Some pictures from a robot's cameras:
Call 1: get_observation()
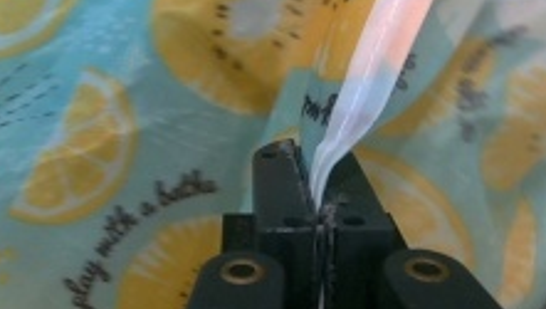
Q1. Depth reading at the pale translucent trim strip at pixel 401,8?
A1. The range from the camera to the pale translucent trim strip at pixel 401,8 is 0.088 meters.

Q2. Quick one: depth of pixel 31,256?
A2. The camera sees pixel 31,256 at a depth of 0.087 meters.

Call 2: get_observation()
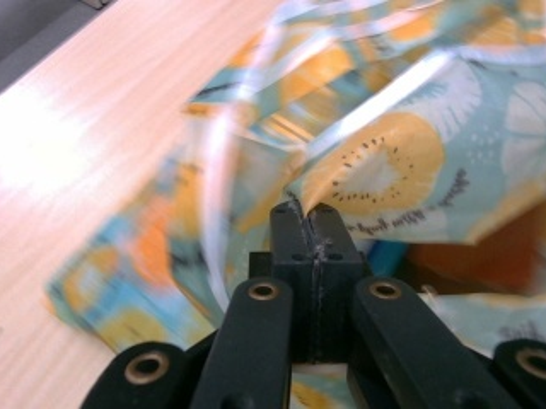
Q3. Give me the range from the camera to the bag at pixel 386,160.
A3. From the lens, the bag at pixel 386,160 is about 0.115 meters away.

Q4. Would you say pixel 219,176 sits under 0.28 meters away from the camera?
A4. Yes

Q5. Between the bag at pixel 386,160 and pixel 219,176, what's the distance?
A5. Measured point to point, the bag at pixel 386,160 and pixel 219,176 are 0.059 meters apart.

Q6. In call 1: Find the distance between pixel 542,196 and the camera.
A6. Looking through the camera, pixel 542,196 is about 0.100 meters away.

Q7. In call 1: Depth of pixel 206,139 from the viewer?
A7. Seen from the camera, pixel 206,139 lies at a depth of 0.095 meters.

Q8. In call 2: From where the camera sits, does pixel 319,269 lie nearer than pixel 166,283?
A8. Yes

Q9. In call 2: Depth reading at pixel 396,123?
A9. Pixel 396,123 sits 0.118 meters from the camera.

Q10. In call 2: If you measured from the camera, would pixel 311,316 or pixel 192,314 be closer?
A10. Looking at pixel 311,316 and pixel 192,314, what sits nearer the lens is pixel 311,316.

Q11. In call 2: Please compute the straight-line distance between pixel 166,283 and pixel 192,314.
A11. The 3D distance between pixel 166,283 and pixel 192,314 comes to 0.028 meters.

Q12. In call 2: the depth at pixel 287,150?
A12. The distance between the lens and pixel 287,150 is 0.140 meters.

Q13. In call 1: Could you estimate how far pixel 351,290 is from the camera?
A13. The depth of pixel 351,290 is 0.076 meters.

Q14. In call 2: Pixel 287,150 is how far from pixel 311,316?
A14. Measured point to point, pixel 311,316 and pixel 287,150 are 0.074 meters apart.

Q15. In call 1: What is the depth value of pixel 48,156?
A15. Pixel 48,156 appears at a camera distance of 0.088 meters.

